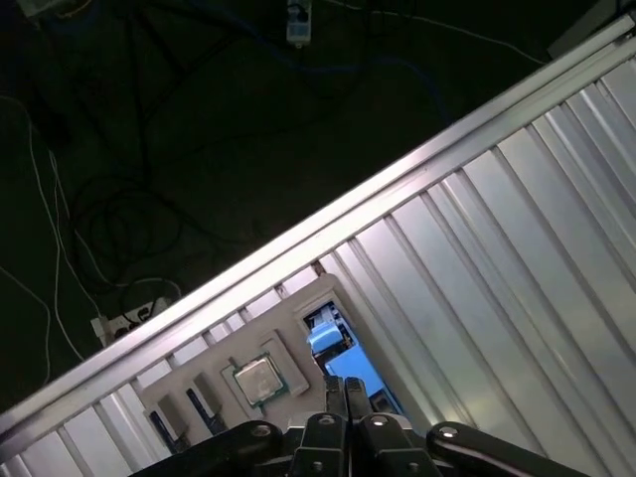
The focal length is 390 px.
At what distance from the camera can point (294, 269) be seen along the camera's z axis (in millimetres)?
363

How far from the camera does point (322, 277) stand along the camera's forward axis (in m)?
0.358

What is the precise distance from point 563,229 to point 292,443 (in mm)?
358

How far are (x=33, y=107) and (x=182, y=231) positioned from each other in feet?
2.000

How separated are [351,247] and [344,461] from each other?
28.0 centimetres

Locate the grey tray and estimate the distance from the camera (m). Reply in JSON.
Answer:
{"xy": [289, 339], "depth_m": 0.351}

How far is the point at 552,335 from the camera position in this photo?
1.185ft

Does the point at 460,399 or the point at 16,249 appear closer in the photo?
the point at 460,399

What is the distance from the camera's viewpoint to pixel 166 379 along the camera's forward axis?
0.351 metres

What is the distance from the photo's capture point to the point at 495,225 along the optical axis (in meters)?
0.366

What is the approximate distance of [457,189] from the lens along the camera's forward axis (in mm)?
366

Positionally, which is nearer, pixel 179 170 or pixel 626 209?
pixel 626 209

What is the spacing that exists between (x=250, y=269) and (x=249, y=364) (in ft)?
0.274

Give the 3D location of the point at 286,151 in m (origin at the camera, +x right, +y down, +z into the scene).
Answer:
(-0.096, -0.282, 1.205)

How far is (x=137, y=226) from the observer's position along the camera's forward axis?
120.0 centimetres

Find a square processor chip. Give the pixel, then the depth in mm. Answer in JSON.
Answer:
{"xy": [260, 380], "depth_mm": 339}

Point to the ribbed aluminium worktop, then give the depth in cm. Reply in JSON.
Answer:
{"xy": [517, 258], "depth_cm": 36.5}

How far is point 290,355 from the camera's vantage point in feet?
1.131

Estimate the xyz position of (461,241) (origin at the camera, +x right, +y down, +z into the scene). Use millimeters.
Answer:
(133, -2, 364)

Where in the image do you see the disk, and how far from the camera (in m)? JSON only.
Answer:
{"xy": [328, 341], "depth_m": 0.199}
